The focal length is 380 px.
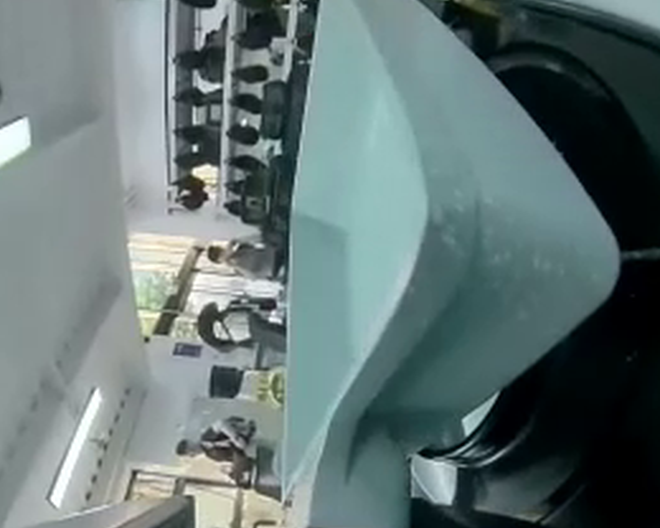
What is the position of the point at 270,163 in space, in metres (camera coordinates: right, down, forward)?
(-0.335, -0.579, 2.181)

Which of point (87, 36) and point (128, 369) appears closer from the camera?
point (87, 36)

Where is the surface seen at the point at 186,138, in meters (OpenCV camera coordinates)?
(-1.142, -1.042, 2.965)

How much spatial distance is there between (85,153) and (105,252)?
1.126m

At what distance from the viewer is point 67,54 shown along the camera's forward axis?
2643 millimetres

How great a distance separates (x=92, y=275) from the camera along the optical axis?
11.448 feet

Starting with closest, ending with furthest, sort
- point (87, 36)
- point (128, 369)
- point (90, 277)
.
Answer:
point (87, 36)
point (90, 277)
point (128, 369)

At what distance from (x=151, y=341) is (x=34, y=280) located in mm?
2173

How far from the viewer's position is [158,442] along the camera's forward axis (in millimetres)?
4013

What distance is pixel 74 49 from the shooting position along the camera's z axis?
8.982 ft

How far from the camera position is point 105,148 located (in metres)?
3.476

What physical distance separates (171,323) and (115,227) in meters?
1.296

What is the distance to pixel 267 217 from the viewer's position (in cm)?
211.9

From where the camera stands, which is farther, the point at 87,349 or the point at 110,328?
the point at 110,328

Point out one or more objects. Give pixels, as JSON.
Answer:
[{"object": "pan", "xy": [435, 227]}]

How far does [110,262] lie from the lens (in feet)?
12.764

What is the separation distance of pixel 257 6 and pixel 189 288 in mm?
3097

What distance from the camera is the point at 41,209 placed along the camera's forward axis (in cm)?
256.0
